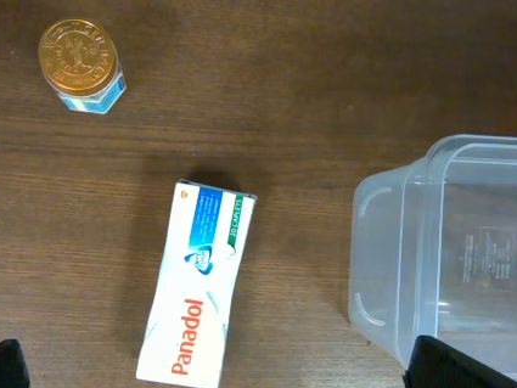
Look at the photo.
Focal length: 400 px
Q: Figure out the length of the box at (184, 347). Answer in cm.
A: Probably 11.8 cm.
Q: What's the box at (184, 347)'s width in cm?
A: Roughly 4.5 cm.
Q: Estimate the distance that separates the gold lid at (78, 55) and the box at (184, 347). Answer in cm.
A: 17.3 cm
